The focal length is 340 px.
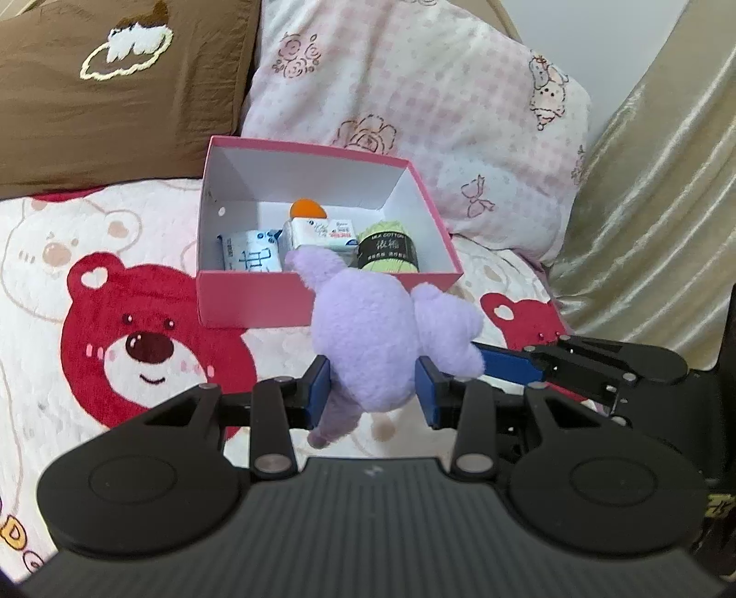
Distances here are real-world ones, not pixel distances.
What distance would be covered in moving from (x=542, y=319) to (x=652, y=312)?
371 millimetres

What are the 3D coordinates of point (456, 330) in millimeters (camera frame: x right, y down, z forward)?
(46, 26, 181)

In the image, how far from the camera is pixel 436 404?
0.337 feet

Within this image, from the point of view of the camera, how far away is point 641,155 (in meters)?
0.648

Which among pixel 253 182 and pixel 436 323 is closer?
pixel 436 323

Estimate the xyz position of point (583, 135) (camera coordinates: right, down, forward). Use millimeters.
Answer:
(414, -289, 529)

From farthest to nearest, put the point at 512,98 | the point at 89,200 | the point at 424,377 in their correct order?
the point at 512,98 → the point at 89,200 → the point at 424,377

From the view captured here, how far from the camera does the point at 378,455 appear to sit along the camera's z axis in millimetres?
323

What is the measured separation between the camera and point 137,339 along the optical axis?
0.295 metres

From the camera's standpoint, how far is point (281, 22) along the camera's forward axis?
0.381 metres

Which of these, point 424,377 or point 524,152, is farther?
point 524,152

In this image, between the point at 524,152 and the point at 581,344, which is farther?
the point at 524,152

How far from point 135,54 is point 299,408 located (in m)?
0.516

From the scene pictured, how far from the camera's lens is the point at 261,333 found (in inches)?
14.45

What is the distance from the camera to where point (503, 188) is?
55.5 cm

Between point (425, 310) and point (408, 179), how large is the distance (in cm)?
35.4

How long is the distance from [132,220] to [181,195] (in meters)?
0.082

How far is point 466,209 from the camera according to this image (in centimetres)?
56.3

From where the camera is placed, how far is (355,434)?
331mm

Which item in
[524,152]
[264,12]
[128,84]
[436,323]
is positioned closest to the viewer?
[436,323]

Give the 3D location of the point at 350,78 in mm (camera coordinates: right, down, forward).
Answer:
(-29, -295, 431)

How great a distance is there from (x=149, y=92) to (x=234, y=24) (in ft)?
0.503

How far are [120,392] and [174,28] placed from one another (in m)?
0.464
